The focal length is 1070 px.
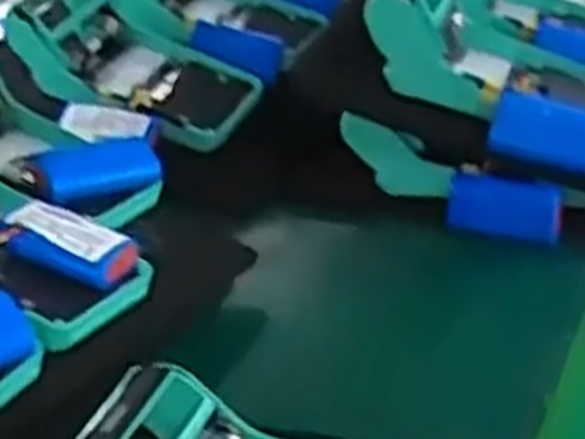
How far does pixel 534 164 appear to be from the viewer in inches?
24.17

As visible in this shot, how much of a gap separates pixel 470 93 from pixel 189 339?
8.70 inches

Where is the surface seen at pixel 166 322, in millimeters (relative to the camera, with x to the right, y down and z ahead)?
(-71, 59, 615)

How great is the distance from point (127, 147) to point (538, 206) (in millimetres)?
242

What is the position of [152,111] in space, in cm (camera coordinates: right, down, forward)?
(-9.4, -7.3, 74.0)

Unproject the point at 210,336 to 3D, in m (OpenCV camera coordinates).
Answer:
(-0.048, 0.069, 0.635)

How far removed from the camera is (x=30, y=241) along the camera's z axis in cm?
54.4

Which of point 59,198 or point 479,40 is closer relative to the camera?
point 59,198

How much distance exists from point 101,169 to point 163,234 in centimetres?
4.9

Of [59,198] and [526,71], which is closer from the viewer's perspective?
[59,198]

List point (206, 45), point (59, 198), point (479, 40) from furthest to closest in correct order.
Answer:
1. point (206, 45)
2. point (479, 40)
3. point (59, 198)

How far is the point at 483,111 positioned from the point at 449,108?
2.1 cm

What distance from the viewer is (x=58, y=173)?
59.9 cm

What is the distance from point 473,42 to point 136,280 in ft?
0.90

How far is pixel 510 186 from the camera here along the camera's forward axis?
62.7cm

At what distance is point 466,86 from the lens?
63.4cm

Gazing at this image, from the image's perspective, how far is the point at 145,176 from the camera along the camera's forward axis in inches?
24.28

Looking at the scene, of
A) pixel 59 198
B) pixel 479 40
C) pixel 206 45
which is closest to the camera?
pixel 59 198

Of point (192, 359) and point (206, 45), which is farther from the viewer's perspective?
point (206, 45)

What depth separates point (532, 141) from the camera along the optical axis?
60.5cm

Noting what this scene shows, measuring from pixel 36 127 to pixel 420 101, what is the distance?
0.24 m

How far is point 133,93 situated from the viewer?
0.75 meters

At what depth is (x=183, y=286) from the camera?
0.61 m
